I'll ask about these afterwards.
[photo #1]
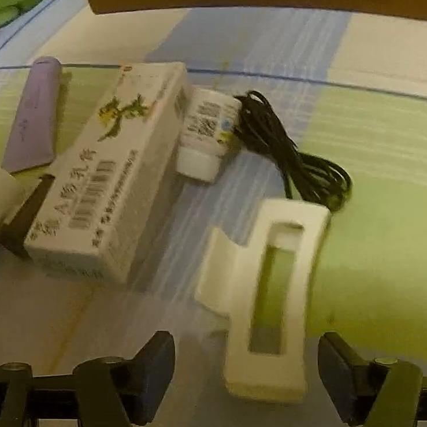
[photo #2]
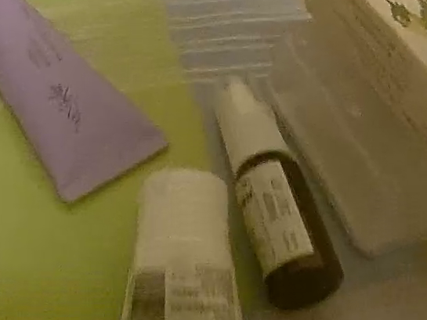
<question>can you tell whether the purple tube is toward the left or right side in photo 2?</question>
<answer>left</answer>
